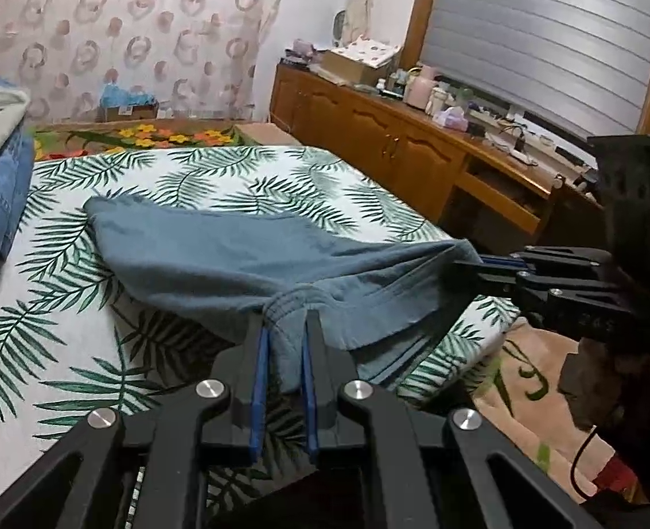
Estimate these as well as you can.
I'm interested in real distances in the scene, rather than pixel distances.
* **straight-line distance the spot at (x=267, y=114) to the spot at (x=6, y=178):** 228.8 cm
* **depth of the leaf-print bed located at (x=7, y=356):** 16.1 cm
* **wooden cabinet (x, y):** (x=409, y=149)
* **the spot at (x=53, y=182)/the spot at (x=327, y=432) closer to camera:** The spot at (x=327, y=432)
